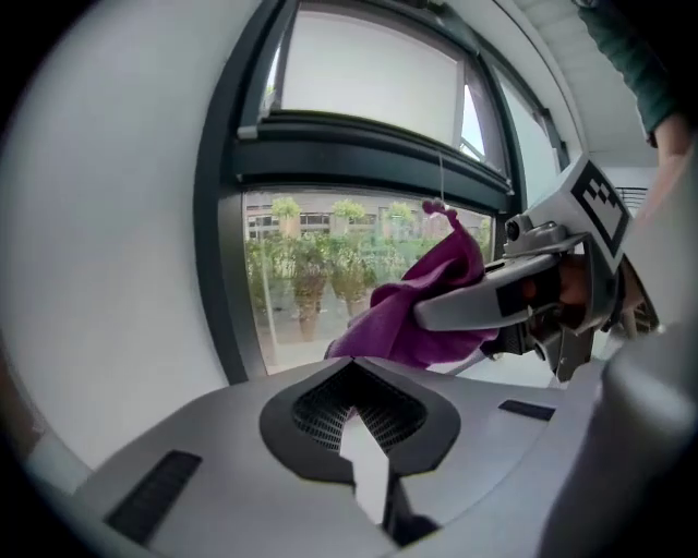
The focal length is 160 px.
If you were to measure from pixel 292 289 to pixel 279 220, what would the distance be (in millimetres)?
161

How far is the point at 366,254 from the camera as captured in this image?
419 mm

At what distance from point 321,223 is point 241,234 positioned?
171mm

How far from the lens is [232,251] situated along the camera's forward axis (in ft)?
0.834

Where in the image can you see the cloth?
(384, 328)

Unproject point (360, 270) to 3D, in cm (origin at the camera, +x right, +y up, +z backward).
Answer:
(2.6, 1.9, -42.5)

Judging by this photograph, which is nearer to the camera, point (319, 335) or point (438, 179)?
point (438, 179)

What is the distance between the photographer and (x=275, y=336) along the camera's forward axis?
395mm

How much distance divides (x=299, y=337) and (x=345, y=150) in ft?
1.449

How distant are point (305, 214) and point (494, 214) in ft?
2.340

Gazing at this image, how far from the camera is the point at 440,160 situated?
0.304 m

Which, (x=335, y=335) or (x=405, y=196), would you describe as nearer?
(x=405, y=196)

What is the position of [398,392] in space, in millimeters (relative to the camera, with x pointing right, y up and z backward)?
(22, -53, -65)

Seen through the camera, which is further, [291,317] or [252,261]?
[291,317]

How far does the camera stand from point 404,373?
80 mm

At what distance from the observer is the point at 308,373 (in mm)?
83

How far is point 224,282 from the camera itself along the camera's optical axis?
21.8 centimetres

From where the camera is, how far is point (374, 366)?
3.51 inches
